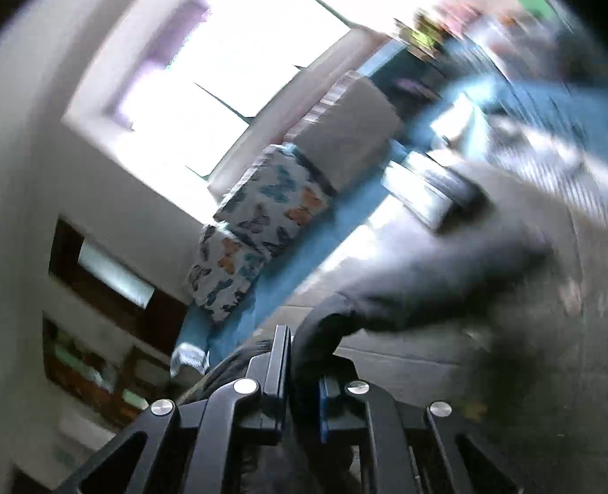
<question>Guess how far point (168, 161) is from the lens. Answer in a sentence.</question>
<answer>From the lens, point (168, 161) is about 1.9 meters away.</answer>
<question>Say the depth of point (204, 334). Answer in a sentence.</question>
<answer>Point (204, 334) appears at a camera distance of 1.5 meters.</answer>
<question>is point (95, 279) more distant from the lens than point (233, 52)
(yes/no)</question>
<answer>yes</answer>
